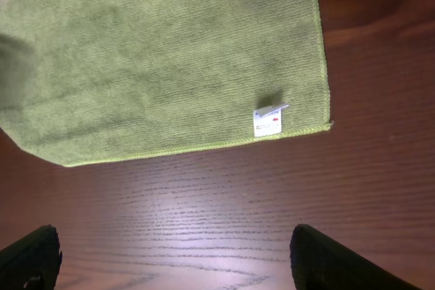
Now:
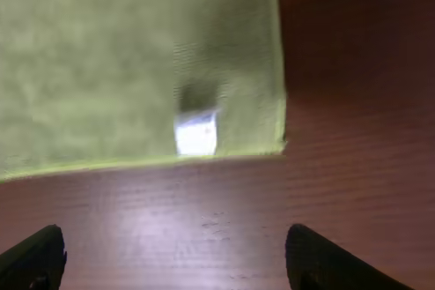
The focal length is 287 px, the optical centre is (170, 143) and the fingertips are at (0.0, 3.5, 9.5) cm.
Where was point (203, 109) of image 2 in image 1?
[272, 105]
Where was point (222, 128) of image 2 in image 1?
[285, 116]
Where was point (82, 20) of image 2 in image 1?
[183, 50]
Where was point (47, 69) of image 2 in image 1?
[158, 83]
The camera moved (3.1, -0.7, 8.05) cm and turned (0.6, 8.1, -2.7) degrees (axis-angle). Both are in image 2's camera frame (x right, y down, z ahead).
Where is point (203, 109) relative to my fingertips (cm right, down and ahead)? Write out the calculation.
Match in image 1: (272, 105)
Lens distortion: small
With the camera's turn undone = (272, 105) rotated by (-0.6, -8.1, 2.7) degrees = (230, 113)
Disparity in x = 230 - 203 = 27 px
Pixels from centre = 230 - 170 = 60 px
Depth = (focal length * move right - pixels from centre * move ahead) / disparity = (287 * 3.1 - 60 * 8.05) / 27 = (889.7 - 483) / 27 = 406.7 / 27 = 15.1 cm
Right of the camera = (x - centre x) * depth / focal length = (203 - 170) * 15.1 / 287 = 1.7 cm
Down from the camera = (y - centre y) * depth / focal length = (109 - 143) * 15.1 / 287 = -1.8 cm
Offset = (right, down, depth) - fingertips = (1.7, -1.8, 15.1) - (0.0, 3.5, 9.5) = (1.7, -5.3, 5.6) cm
Would the fingertips close on that exact spot? no
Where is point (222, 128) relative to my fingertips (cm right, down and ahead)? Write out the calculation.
Match in image 1: (285, 116)
Lens distortion: small
With the camera's turn undone = (285, 116) rotated by (-0.6, -8.1, 2.7) degrees = (241, 124)
Disparity in x = 241 - 222 = 19 px
Pixels from centre = 241 - 170 = 71 px
Depth = (focal length * move right - pixels from centre * move ahead) / disparity = (287 * 3.1 - 71 * 8.05) / 19 = (889.7 - 571.55) / 19 = 318.15 / 19 = 16.7 cm
Right of the camera = (x - centre x) * depth / focal length = (222 - 170) * 16.7 / 287 = 3.0 cm
Down from the camera = (y - centre y) * depth / focal length = (128 - 143) * 16.7 / 287 = -0.9 cm
Offset = (right, down, depth) - fingertips = (3.0, -0.9, 16.7) - (0.0, 3.5, 9.5) = (3.0, -4.4, 7.2) cm
Would the fingertips close on that exact spot? no
